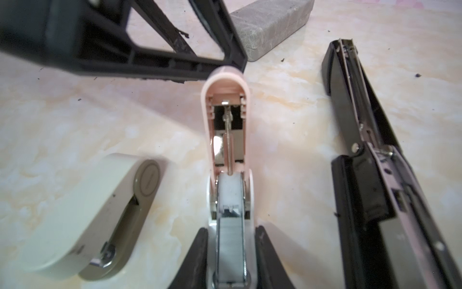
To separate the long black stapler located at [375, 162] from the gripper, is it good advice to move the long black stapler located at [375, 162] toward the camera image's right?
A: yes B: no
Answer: A
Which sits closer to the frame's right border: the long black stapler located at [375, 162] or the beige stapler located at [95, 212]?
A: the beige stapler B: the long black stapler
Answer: B
